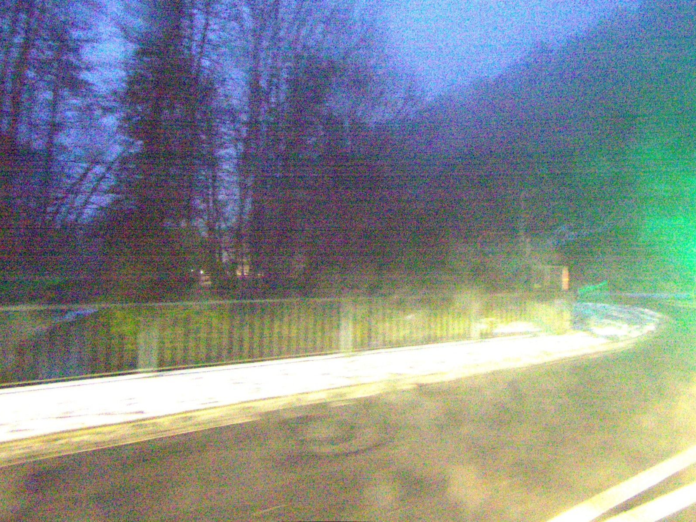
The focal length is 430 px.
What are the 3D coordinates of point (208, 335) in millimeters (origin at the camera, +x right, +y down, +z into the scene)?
(-3992, 2034, 12035)

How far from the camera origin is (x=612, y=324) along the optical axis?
1103 cm

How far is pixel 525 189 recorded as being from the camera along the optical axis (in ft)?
95.1

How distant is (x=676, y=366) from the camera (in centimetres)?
703

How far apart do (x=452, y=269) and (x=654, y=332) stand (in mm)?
8937

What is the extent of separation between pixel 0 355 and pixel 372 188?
2556 centimetres

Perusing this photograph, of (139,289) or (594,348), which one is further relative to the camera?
(139,289)

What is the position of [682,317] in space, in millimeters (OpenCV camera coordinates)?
(11248, 1829, 14888)

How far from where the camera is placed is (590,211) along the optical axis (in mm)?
55417

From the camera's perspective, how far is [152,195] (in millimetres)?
15886

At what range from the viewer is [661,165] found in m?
57.2

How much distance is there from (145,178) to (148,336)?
7.17 metres

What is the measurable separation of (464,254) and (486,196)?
2.76 m

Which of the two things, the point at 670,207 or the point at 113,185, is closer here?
the point at 113,185

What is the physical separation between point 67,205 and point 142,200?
60.1 feet

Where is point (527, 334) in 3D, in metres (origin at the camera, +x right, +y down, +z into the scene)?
(3.63, 1.44, 8.86)

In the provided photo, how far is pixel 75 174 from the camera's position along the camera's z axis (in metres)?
35.3

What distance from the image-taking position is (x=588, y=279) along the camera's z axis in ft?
164

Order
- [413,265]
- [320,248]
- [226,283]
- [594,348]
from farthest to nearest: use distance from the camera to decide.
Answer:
[413,265]
[320,248]
[226,283]
[594,348]

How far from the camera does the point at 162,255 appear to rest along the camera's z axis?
11.5m

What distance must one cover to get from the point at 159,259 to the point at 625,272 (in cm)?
5210

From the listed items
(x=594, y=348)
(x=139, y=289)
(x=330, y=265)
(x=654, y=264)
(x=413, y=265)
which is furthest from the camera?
(x=654, y=264)

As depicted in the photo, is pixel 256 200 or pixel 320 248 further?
pixel 256 200
